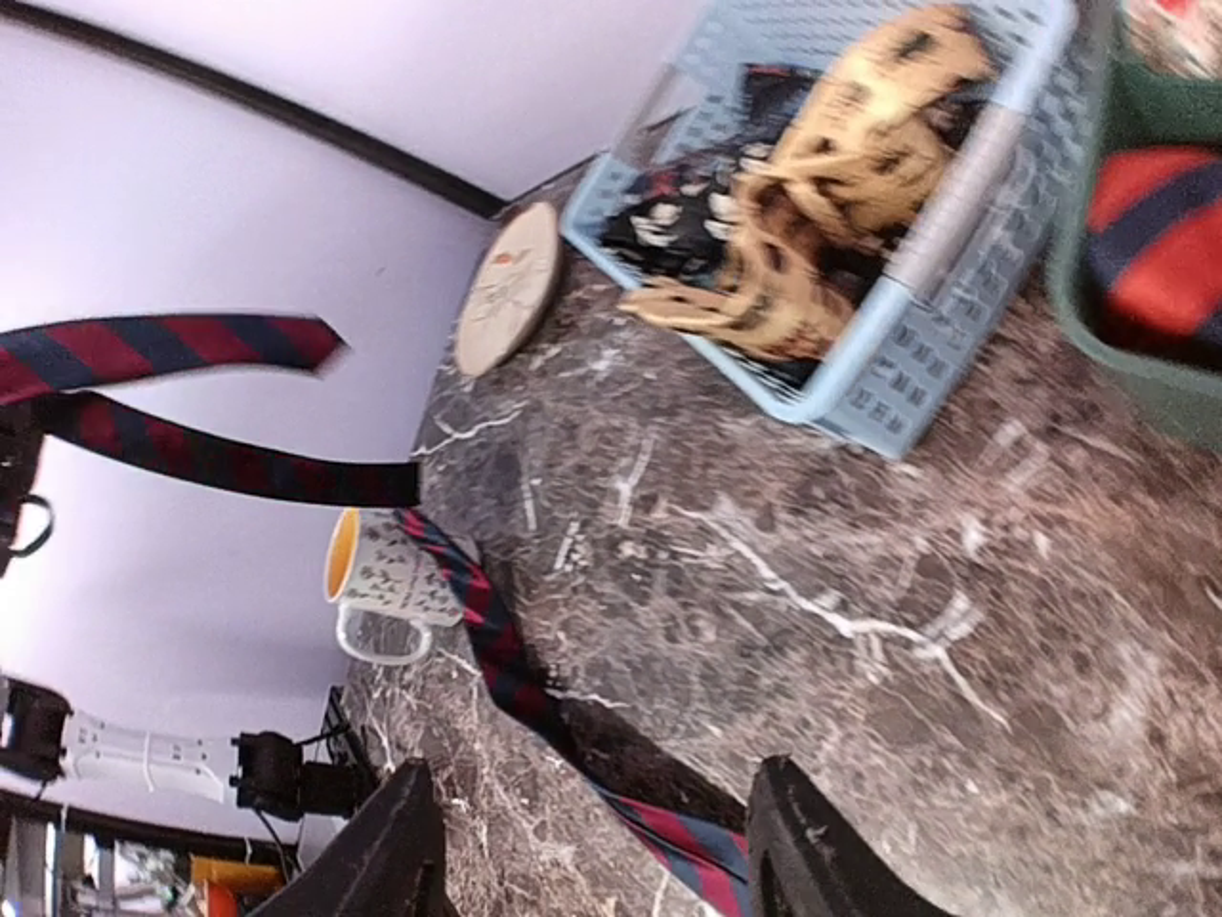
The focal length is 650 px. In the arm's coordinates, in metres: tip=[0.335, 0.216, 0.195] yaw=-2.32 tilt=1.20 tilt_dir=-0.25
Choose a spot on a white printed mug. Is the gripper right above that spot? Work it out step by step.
White printed mug: at (379, 574)
Going straight down, the gripper lands at: (991, 754)
Gap right in the image: about -0.404 m
Gap up in the image: about 0.167 m
Image right, in the arm's axes = (cos(yaw), sin(yaw)) = (cos(-2.32), sin(-2.32)) = (-0.681, -0.732)
Image up, in the arm's axes = (-sin(yaw), cos(yaw)) = (0.732, -0.681)
Move = gap right * image right + gap up * image up = -0.404 * (-0.681, -0.732) + 0.167 * (0.732, -0.681) = (0.397, 0.182) m
Target = tip + move = (0.335, 0.216) + (0.397, 0.182) = (0.732, 0.398) m
Length of the move = sqrt(0.397^2 + 0.182^2) = 0.437 m
Lined up (within 0.02 m)? 0.437 >= 0.02, so no
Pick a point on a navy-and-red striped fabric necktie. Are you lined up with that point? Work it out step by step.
Navy-and-red striped fabric necktie: at (48, 362)
Going straight down, the gripper lands at: (991, 754)
Gap right in the image: about -0.210 m
Gap up in the image: about 0.150 m
Image right, in the arm's axes = (cos(yaw), sin(yaw)) = (cos(-2.32), sin(-2.32)) = (-0.681, -0.732)
Image up, in the arm's axes = (-sin(yaw), cos(yaw)) = (0.732, -0.681)
Move = gap right * image right + gap up * image up = -0.210 * (-0.681, -0.732) + 0.150 * (0.732, -0.681) = (0.253, 0.052) m
Target = tip + move = (0.335, 0.216) + (0.253, 0.052) = (0.588, 0.268) m
Length of the move = sqrt(0.253^2 + 0.052^2) = 0.258 m
Lined up (within 0.02 m)? 0.258 >= 0.02, so no
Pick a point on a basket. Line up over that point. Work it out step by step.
Basket: at (875, 392)
Going straight down, the gripper lands at: (991, 754)
Gap right in the image: about 0.001 m
Gap up in the image: about 0.139 m
Image right, in the arm's axes = (cos(yaw), sin(yaw)) = (cos(-2.32), sin(-2.32)) = (-0.681, -0.732)
Image up, in the arm's axes = (-sin(yaw), cos(yaw)) = (0.732, -0.681)
Move = gap right * image right + gap up * image up = 0.001 * (-0.681, -0.732) + 0.139 * (0.732, -0.681) = (0.101, -0.095) m
Target = tip + move = (0.335, 0.216) + (0.101, -0.095) = (0.436, 0.121) m
Length of the move = sqrt(0.101^2 + (-0.095)^2) = 0.139 m
Lined up already (within 0.02 m)? 0.139 >= 0.02, so no
